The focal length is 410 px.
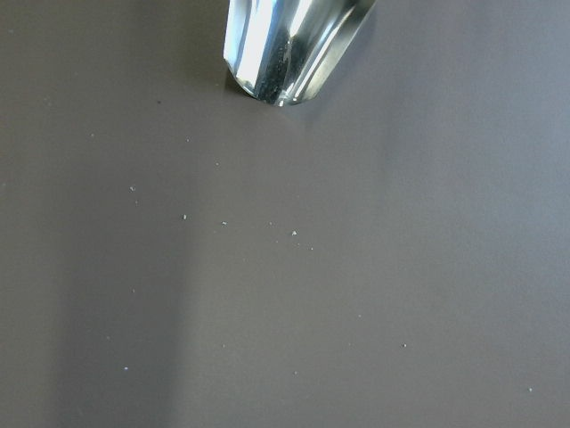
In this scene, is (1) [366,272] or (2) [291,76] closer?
(2) [291,76]

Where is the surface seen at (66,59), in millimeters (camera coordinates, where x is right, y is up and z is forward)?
(-154, 107, 288)

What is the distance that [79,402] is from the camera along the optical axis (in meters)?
0.30

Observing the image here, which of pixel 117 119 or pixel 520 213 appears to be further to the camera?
pixel 520 213

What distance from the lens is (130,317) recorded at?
0.30 meters

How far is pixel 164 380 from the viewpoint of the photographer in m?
0.31

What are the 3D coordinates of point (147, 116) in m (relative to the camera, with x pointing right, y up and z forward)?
(-0.099, 0.069, 0.294)

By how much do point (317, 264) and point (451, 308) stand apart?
0.361 ft

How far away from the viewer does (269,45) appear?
27.7cm

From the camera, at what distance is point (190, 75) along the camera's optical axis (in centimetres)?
29.4

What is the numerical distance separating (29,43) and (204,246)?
0.612ft

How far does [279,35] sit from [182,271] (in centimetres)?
17.9

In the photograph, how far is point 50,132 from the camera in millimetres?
291

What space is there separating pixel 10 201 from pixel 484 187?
1.140ft

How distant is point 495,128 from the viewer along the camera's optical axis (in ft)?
1.01

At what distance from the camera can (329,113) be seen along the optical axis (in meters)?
0.30

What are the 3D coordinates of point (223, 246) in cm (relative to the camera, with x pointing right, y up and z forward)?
(-4.6, -2.5, 30.3)

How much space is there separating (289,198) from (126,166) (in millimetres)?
119

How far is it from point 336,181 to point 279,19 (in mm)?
118

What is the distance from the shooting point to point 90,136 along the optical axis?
29.3cm

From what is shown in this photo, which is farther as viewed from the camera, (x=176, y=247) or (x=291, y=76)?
(x=176, y=247)
